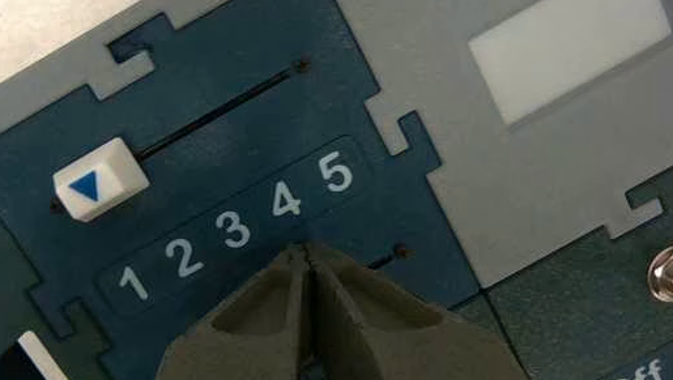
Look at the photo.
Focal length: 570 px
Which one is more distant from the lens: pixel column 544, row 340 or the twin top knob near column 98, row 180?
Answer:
Pixel column 544, row 340
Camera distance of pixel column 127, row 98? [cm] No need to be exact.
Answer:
13 cm
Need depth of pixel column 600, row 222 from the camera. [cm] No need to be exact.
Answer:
16 cm
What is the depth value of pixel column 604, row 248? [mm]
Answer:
164 mm
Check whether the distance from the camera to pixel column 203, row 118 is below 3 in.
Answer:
No
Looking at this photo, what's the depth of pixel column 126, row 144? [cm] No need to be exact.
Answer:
13 cm
